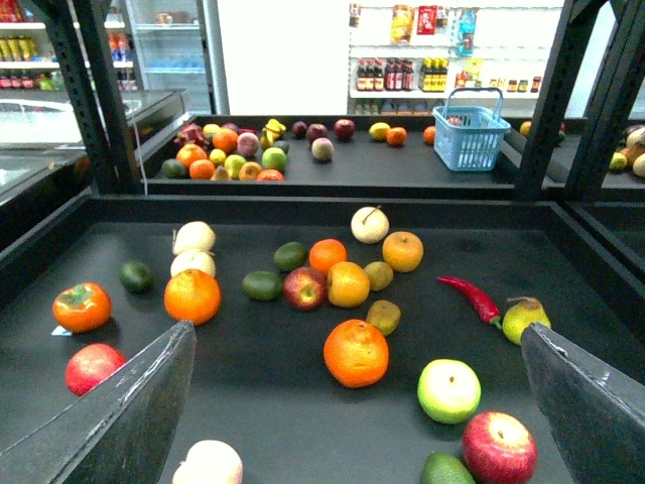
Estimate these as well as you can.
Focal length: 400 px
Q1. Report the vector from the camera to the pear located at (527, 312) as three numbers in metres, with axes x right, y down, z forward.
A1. (0.345, 0.109, 0.670)

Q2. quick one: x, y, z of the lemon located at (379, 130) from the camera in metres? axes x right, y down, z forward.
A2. (0.270, -0.551, 1.899)

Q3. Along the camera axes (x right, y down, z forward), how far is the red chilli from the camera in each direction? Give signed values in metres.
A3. (0.306, 0.121, 0.734)

